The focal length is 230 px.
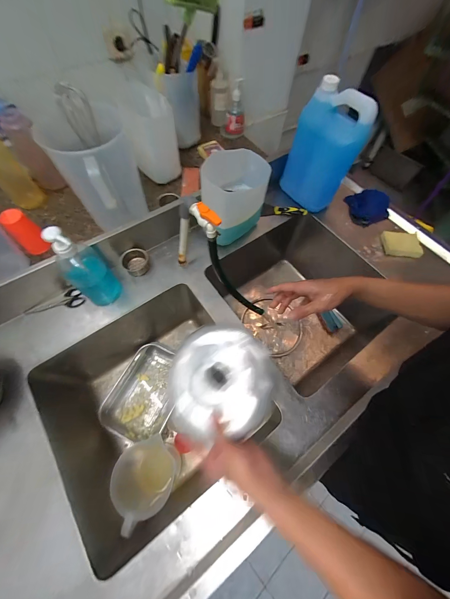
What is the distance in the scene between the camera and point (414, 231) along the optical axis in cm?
76.7

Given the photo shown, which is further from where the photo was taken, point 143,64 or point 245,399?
point 143,64

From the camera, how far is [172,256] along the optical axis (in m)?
0.72

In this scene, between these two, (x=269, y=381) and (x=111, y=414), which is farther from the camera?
(x=111, y=414)

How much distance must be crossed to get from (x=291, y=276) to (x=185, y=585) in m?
0.96

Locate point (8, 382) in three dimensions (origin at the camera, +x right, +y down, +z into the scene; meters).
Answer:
(-0.511, 0.197, 0.538)

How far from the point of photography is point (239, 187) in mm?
721

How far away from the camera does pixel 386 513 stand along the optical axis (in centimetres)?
38.2

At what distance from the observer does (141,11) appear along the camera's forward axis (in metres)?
0.71

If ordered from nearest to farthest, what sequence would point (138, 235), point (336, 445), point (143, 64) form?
point (336, 445)
point (138, 235)
point (143, 64)

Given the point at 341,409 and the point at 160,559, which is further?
the point at 341,409

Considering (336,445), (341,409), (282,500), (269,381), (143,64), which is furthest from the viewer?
(143,64)

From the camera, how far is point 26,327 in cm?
60.6

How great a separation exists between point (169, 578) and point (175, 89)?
126.9cm

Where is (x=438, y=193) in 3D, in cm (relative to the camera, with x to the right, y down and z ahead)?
(125.9, -62.8, 134.1)

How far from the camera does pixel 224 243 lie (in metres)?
0.69

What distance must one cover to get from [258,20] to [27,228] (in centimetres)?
97.1

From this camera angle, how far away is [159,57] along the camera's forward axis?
0.79 metres

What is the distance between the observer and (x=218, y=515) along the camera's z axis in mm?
451

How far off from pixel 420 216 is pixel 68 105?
6.106 ft

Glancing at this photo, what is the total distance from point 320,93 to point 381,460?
83.9 centimetres

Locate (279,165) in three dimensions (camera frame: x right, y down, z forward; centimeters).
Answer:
(17.4, -43.0, 73.0)

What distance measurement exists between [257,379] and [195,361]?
12.1 cm
